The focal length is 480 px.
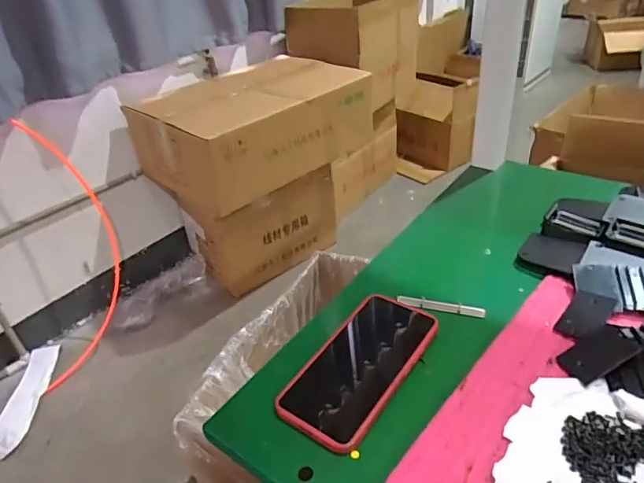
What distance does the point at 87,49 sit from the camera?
4.223ft

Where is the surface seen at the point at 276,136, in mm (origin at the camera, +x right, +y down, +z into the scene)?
(-130, -303, 1385)

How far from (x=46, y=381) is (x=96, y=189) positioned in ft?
2.010

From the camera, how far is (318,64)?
1785 mm

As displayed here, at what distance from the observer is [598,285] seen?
0.468m

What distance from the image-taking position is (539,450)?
1.154ft

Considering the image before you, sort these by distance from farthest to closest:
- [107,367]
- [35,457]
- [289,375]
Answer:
[107,367], [35,457], [289,375]

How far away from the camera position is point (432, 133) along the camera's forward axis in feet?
7.809

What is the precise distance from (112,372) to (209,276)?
507 mm

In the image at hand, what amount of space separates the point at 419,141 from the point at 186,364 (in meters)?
1.647

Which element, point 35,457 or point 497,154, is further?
point 35,457

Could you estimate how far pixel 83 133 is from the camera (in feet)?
4.704

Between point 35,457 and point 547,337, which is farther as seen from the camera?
point 35,457

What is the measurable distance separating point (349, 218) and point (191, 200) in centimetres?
84.6

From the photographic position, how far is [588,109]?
1.944 metres

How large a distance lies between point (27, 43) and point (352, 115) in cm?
94.1

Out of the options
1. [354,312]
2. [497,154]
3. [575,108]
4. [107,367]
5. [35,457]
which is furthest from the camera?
[575,108]

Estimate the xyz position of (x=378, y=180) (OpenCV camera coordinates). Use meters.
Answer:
(0.270, -0.293, 2.307)

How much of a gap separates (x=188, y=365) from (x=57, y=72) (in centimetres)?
91.7

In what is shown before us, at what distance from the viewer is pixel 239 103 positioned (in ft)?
4.842

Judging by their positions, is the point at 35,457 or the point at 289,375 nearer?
the point at 289,375

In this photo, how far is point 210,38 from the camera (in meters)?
1.649

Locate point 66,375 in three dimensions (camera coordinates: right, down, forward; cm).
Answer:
(-79.8, 41.9, 150.4)
